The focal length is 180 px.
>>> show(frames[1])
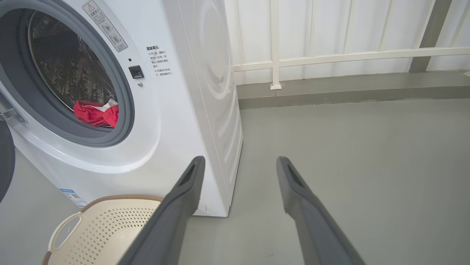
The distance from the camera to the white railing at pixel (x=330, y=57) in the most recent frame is 0.93 meters.
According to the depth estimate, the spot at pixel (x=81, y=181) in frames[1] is 0.53 meters from the camera.
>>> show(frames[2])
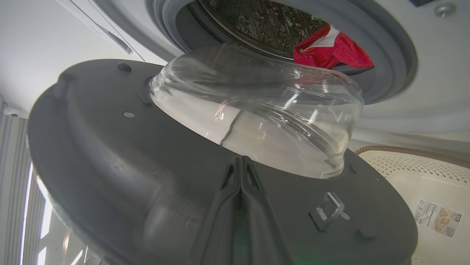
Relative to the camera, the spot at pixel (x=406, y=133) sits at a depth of 0.34 meters.
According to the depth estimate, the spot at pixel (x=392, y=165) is 0.41 meters from the camera.
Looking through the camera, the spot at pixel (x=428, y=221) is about 0.38 meters away.
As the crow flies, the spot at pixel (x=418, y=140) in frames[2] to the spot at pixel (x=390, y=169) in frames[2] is 0.11 meters.
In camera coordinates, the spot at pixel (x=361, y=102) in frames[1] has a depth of 0.92 meters.
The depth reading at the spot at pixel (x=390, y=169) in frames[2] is 0.41 meters.
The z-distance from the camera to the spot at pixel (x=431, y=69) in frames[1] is 0.97 meters.
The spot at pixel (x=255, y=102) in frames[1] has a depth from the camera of 1.04 meters.
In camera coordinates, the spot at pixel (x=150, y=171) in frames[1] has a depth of 0.44 meters.
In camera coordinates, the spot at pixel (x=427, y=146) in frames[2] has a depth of 0.34 meters.
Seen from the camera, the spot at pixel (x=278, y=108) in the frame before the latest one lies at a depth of 1.02 meters.
